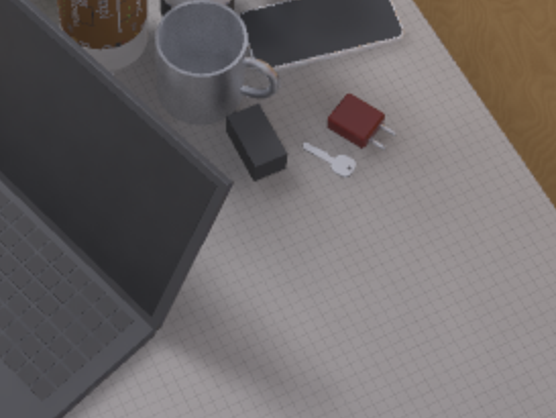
How far are the phone at (x=322, y=25) and pixel (x=359, y=131) from each other?
0.4 feet.
How far are pixel (x=145, y=84) and pixel (x=259, y=180) from each other?
0.5 feet.
How far are pixel (x=355, y=17) and pixel (x=49, y=51) from each other?
1.2 feet.
How far are pixel (x=88, y=286) and pixel (x=459, y=274) from each other?
1.1 feet.
What depth would a depth sensor at the camera report for the phone at (x=322, y=25)?
5.0 feet.
At what distance from the camera does pixel (x=145, y=84) appear?
4.9 feet.
How far away from the viewer does pixel (x=355, y=17) sit?
5.0 feet.
